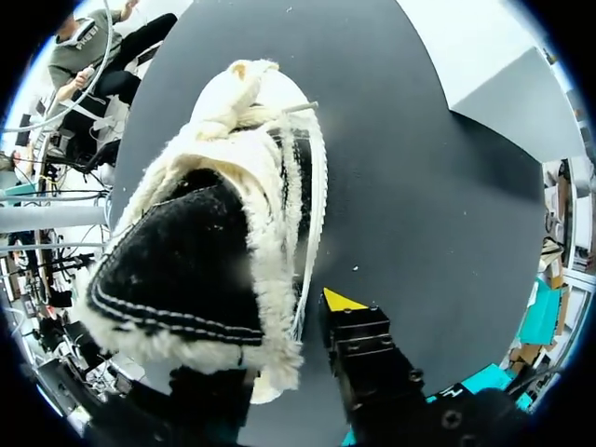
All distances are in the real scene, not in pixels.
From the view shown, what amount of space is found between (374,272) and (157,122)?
0.259m

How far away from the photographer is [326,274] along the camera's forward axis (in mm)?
148

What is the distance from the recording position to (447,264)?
143 mm

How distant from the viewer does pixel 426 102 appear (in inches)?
5.37

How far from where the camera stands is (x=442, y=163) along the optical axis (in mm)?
139

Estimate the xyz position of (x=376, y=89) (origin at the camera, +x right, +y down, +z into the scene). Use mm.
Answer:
(70, -120, 139)

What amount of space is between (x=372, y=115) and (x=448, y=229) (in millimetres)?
123

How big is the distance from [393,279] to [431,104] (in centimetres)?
17.4

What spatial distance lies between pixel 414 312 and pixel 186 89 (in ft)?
1.046

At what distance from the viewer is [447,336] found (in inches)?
5.71

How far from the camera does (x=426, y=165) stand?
0.140 meters

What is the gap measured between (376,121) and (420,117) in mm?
49

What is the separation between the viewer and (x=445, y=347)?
14.6cm

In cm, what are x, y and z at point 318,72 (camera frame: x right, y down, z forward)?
(1.7, -13.7, 14.0)

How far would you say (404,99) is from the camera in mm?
138

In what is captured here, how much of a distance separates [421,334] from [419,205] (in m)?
0.131

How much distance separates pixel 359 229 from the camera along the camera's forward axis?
14.5 centimetres

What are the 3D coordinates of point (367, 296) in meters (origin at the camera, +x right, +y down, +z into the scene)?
(0.056, 0.061, 0.148)
